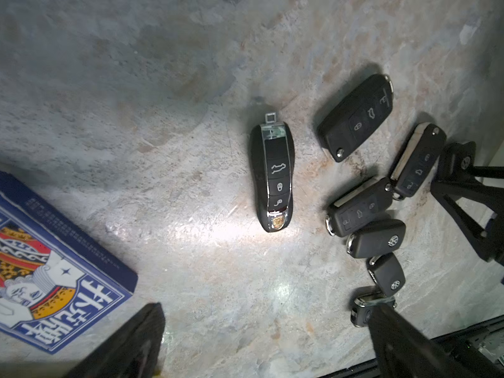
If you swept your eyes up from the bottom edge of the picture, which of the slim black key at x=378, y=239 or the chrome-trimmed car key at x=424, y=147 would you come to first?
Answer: the slim black key
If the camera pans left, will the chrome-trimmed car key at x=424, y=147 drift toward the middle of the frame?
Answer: no
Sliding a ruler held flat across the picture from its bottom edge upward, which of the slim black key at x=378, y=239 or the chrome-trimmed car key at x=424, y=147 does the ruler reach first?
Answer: the slim black key
